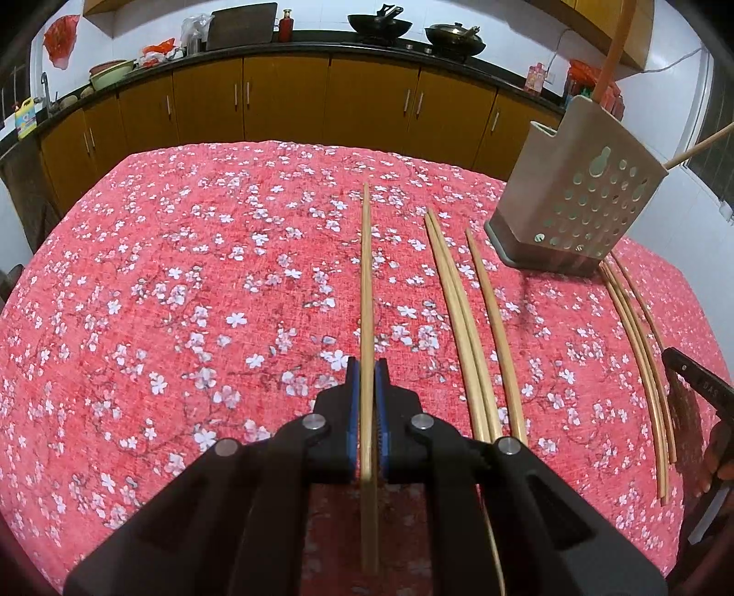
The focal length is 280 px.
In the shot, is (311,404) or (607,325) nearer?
(311,404)

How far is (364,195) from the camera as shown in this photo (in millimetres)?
232

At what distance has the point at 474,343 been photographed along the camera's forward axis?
0.489 feet

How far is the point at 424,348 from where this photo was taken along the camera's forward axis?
0.147 m

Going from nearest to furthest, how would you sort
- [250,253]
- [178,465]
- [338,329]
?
[178,465] < [338,329] < [250,253]

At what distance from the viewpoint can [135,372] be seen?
107mm

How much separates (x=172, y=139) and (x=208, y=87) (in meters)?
0.352

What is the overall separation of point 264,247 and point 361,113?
120.3 cm

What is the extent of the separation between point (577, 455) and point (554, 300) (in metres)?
0.123

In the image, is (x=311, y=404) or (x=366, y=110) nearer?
(x=311, y=404)

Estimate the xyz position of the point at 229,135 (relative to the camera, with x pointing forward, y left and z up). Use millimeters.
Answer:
(1082, 660, 794)

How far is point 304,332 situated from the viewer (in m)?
0.141

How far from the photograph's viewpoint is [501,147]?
3.872 ft

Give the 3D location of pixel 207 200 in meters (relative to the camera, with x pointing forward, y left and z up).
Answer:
(0.203, 0.135, 0.084)

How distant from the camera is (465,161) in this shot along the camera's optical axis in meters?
1.263

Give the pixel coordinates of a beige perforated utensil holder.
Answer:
(578, 206)

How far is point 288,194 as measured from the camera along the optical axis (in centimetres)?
21.9

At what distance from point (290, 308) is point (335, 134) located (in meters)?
1.269
